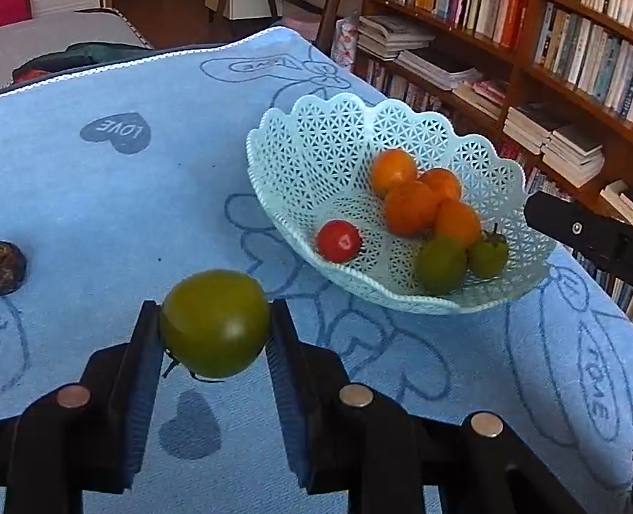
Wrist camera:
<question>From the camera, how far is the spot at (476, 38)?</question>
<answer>1334 mm.</answer>
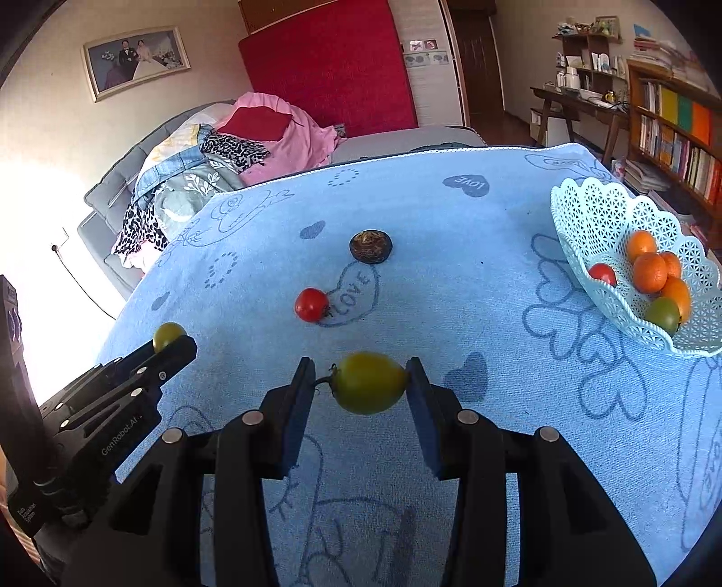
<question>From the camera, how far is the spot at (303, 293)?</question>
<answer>232 mm.</answer>
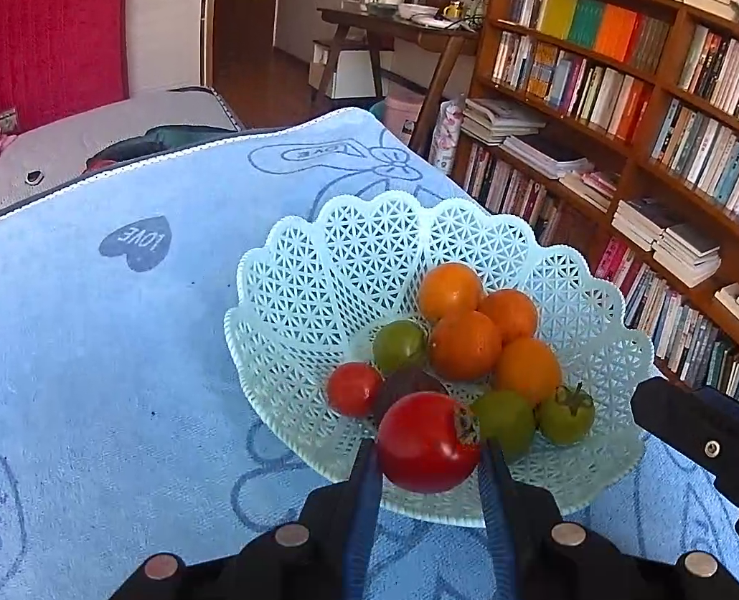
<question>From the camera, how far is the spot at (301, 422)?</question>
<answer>171 mm.</answer>
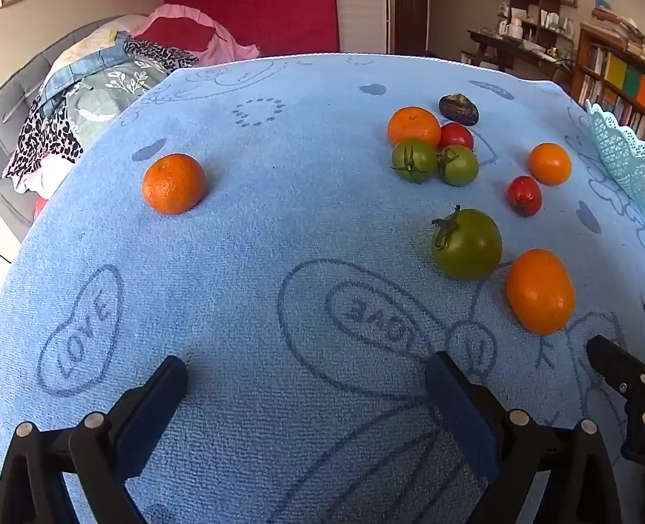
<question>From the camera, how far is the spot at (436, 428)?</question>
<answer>93 mm.</answer>
